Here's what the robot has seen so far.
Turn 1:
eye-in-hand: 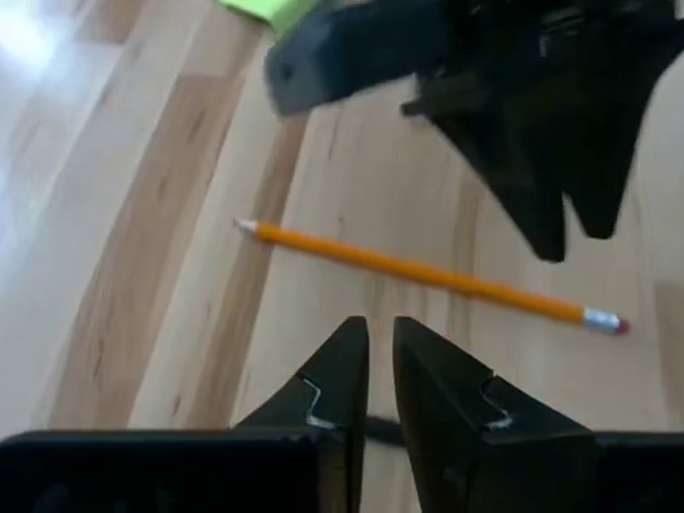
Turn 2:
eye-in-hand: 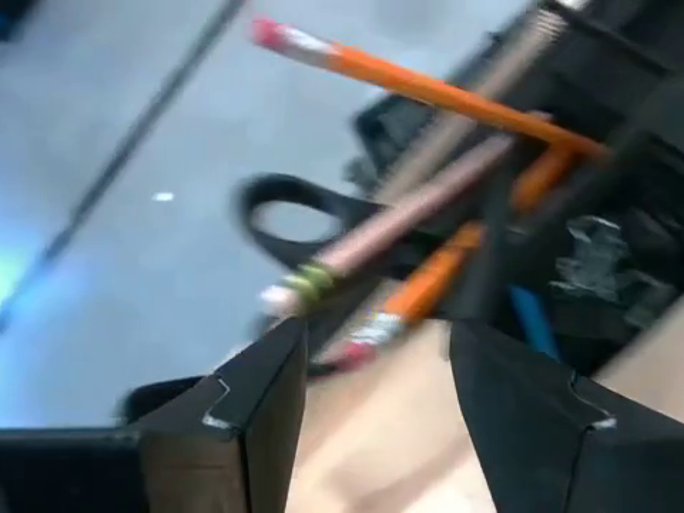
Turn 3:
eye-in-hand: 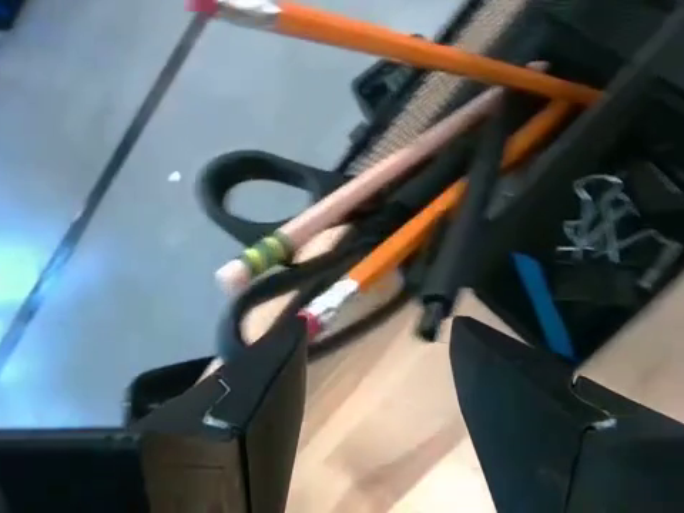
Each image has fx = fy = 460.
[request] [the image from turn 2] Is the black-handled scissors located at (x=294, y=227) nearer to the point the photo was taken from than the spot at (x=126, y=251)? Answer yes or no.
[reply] yes
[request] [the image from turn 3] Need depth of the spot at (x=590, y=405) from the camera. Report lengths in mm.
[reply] About 64mm.
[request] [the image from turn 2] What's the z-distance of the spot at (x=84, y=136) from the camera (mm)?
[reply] Roughly 1776mm.
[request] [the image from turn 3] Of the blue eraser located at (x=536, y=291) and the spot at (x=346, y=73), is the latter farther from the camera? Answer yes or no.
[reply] yes
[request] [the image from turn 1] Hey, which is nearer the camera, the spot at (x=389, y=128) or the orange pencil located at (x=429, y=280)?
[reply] The orange pencil located at (x=429, y=280) is in front.
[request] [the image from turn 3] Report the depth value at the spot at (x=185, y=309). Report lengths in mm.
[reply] About 1467mm from the camera.
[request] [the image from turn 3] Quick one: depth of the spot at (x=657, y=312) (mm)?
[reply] About 197mm.
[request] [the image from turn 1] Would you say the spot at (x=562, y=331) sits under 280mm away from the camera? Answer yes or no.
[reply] yes
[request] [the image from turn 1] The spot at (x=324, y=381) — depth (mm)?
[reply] Looks like 72mm.
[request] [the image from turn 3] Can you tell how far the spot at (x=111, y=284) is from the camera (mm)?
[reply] 1650mm.
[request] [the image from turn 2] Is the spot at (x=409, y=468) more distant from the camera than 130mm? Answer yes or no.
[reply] yes
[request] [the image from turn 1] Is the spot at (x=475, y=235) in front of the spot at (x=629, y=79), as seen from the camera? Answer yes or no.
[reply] no
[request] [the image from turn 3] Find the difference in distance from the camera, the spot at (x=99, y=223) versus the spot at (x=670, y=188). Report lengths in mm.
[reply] About 1526mm further away.
